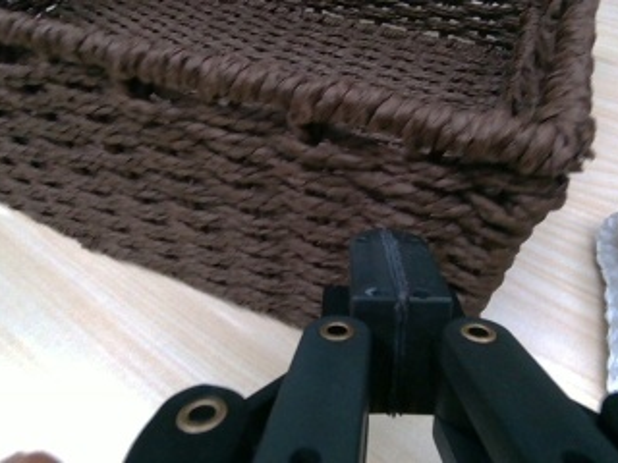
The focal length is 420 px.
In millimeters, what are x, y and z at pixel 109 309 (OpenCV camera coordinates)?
(-94, 37, 205)

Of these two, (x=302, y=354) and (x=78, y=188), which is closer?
(x=302, y=354)

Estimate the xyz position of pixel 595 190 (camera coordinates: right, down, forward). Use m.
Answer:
(0.167, -0.024, 0.230)

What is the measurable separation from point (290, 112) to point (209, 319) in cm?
12.5

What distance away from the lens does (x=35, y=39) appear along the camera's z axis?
0.13 m

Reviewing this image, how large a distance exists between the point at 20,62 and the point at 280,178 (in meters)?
0.10

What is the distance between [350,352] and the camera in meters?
0.07

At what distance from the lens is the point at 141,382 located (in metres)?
0.18

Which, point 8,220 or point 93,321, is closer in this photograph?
point 93,321

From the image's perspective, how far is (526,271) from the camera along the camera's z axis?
20.1 centimetres

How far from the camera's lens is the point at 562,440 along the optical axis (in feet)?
0.15

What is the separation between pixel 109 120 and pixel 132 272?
0.319ft

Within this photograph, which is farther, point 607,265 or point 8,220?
point 8,220

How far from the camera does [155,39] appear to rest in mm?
340

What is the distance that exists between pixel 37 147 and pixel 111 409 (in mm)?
110

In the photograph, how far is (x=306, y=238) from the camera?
13.7cm

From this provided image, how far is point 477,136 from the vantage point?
0.09m
